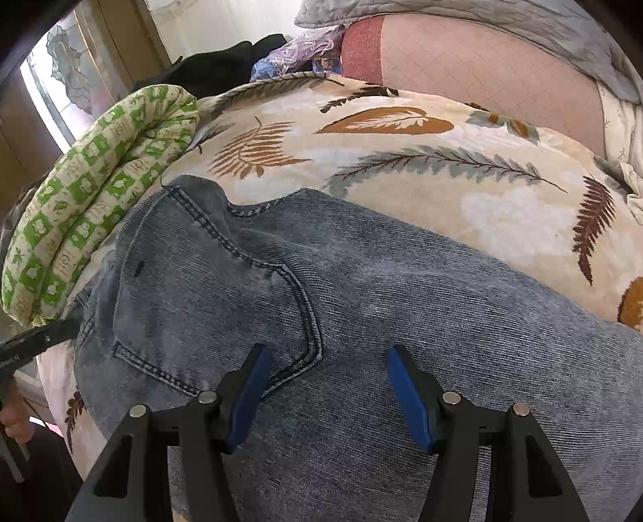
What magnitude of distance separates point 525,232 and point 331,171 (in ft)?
0.61

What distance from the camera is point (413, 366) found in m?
0.09

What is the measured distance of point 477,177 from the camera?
198mm

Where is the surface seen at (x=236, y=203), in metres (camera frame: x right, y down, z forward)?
(-0.085, -0.059, 0.235)

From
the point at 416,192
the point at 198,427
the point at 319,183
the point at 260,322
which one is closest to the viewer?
the point at 198,427

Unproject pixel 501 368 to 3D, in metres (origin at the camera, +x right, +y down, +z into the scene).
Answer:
(0.088, 0.050, 0.091)

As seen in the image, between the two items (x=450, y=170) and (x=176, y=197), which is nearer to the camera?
(x=176, y=197)

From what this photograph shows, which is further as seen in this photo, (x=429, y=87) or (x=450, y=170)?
(x=429, y=87)

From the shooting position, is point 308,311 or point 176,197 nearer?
point 308,311

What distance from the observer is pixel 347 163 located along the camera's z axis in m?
0.24

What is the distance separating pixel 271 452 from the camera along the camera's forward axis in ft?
0.31

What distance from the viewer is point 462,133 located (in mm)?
254

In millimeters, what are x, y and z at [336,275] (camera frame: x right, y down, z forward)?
(8, 8, 133)

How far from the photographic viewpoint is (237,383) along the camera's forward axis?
80mm

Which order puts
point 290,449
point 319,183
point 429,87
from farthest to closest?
point 429,87 → point 319,183 → point 290,449

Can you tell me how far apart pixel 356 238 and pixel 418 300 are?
52mm

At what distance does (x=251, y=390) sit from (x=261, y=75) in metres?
0.58

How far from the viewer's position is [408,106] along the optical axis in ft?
1.04

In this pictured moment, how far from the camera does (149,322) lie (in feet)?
0.42

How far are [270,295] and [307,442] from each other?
0.08 m

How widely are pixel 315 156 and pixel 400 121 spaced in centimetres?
13.6

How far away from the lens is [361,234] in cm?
14.8

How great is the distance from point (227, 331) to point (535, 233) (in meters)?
0.24
